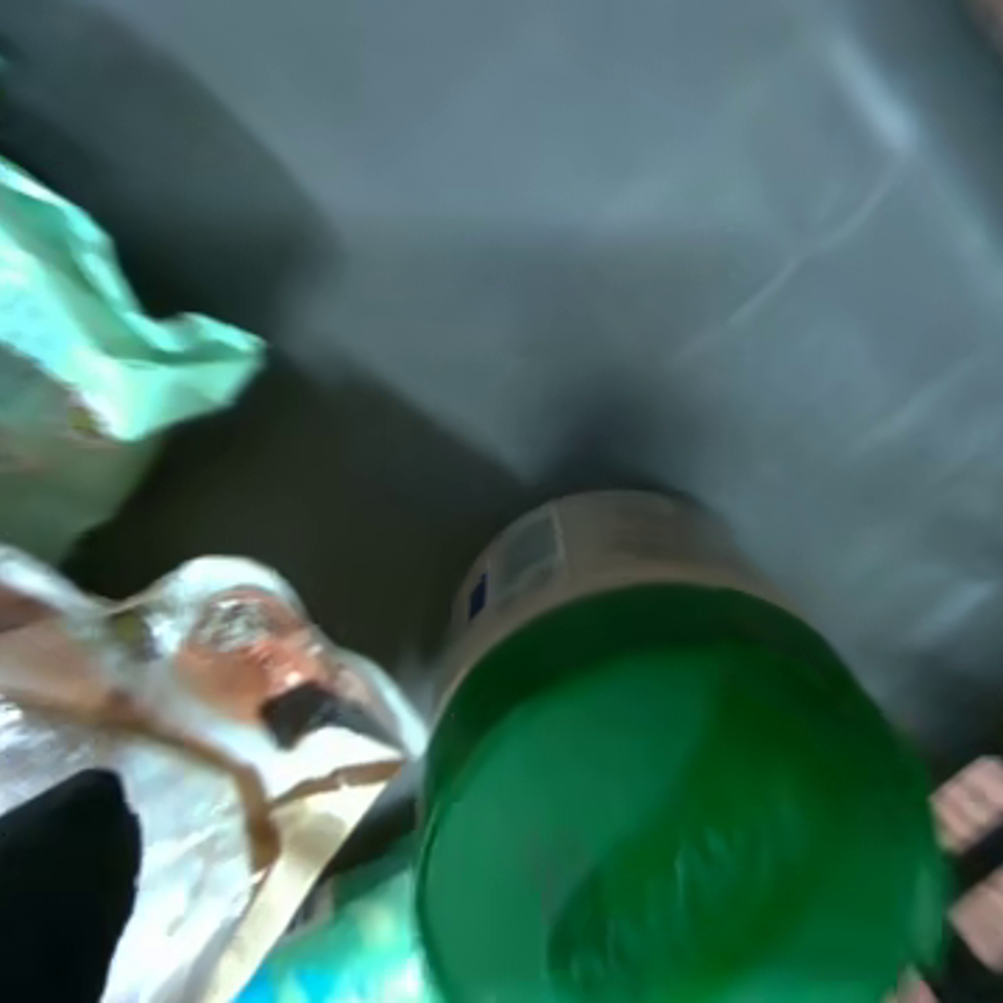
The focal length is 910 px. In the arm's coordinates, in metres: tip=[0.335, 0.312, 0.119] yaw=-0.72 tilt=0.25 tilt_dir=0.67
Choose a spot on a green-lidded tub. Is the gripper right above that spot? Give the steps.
Green-lidded tub: at (681, 820)
Going straight down, the gripper lands at: (532, 778)
Gap right in the image ≈ 0.017 m
Gap up in the image ≈ -0.004 m
Image right, in the arm's axes = (cos(yaw), sin(yaw)) = (cos(-0.72), sin(-0.72)) = (0.752, -0.659)
Image up, in the arm's axes = (-sin(yaw), cos(yaw)) = (0.659, 0.752)
Move = gap right × image right + gap up × image up = 0.017 × (0.752, -0.659) + (-0.004) × (0.659, 0.752) = (0.010, -0.014) m
Target = tip + move = (0.335, 0.312) + (0.010, -0.014) = (0.345, 0.298) m
Length of the move = √(0.010² + (-0.014)²) = 0.017 m
Lined up (within 0.02 m)? 0.017 < 0.02, so yes
